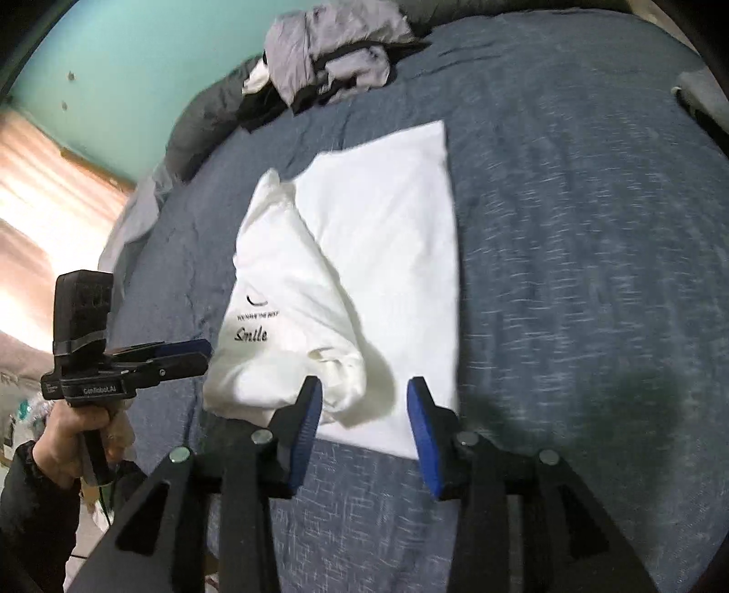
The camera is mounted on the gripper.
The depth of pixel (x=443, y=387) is 154 millimeters.
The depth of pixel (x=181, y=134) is 714 millimeters.
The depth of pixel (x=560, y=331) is 136 millimeters.
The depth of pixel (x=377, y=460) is 166 millimeters.
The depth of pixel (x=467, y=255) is 194 millimeters.
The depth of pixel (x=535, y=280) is 157 millimeters.
